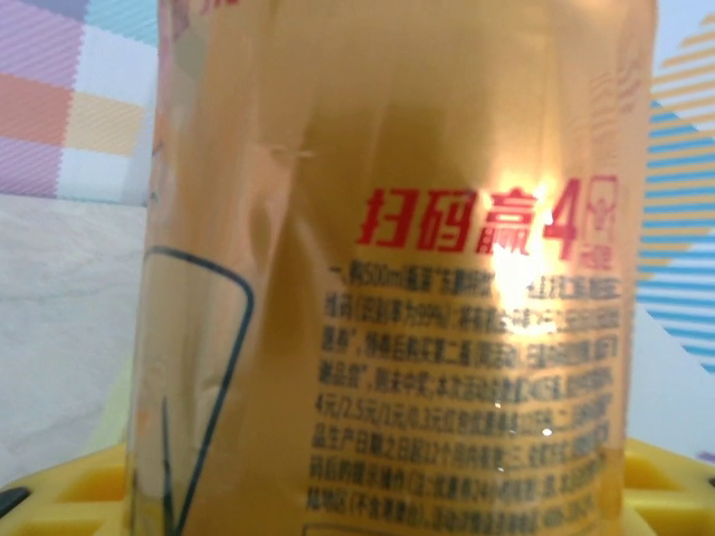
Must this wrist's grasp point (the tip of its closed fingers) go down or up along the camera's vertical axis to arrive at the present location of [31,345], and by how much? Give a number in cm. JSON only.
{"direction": "down", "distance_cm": 4.9}

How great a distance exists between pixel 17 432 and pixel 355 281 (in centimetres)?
50.8

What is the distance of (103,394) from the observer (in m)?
0.481

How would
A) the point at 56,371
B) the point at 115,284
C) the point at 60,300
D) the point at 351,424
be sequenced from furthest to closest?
the point at 115,284 > the point at 60,300 > the point at 56,371 > the point at 351,424

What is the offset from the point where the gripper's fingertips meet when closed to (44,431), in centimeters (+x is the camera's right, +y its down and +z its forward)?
(-30.5, 12.4, 33.5)

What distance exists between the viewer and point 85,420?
45.4 cm

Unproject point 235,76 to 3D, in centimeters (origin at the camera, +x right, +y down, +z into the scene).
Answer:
(-1.5, -2.5, 5.6)

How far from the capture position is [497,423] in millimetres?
51

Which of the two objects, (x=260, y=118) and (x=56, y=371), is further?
(x=56, y=371)

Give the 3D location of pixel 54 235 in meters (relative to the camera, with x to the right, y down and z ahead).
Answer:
(-0.405, -0.047, 0.591)

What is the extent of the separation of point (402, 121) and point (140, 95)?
2.179ft

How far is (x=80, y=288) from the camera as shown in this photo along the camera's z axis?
55.7cm

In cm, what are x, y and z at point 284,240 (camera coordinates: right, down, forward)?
(-0.8, -0.4, 5.4)

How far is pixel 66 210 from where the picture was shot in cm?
63.1

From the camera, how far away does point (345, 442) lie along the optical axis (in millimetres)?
52

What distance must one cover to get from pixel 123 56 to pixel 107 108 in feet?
0.254

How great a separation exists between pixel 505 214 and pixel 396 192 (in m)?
0.013

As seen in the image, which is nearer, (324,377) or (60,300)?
(324,377)

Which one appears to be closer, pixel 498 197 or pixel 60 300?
pixel 498 197

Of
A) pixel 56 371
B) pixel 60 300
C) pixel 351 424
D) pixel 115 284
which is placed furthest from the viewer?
pixel 115 284

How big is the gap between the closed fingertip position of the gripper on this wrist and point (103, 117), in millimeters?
661

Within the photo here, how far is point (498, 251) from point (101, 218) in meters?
0.725

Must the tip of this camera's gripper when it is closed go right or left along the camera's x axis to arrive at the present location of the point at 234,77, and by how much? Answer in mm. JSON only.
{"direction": "left", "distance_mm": 17}

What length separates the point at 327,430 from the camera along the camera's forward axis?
5.2 centimetres

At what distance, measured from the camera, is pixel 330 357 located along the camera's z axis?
53mm

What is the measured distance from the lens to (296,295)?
0.054 m
